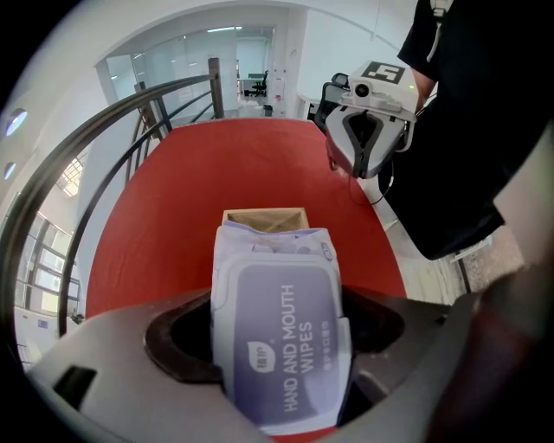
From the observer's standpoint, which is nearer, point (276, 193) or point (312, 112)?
point (276, 193)

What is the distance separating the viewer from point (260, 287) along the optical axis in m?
0.083

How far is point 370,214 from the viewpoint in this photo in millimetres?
304

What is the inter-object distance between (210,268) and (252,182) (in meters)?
0.229

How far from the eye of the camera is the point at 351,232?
0.896 ft

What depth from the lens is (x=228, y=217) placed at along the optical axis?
18.0cm

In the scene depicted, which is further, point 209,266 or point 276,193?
point 276,193

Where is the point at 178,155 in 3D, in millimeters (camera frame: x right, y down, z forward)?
(-380, -251, 393)

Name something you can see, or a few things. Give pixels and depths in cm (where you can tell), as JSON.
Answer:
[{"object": "open wooden container", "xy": [265, 218], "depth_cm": 19.4}, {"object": "metal railing", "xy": [126, 105]}]

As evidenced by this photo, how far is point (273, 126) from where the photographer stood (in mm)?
525

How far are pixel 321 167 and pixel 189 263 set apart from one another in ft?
1.416

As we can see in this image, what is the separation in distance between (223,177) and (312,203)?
24.8cm

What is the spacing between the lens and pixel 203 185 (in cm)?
31.6

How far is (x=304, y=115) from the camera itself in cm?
145.7

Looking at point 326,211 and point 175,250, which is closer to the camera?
point 175,250

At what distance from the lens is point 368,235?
0.889 ft

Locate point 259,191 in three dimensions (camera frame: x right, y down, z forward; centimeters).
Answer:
(-4.8, -7.3, 31.4)

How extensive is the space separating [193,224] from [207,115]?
363.1 centimetres
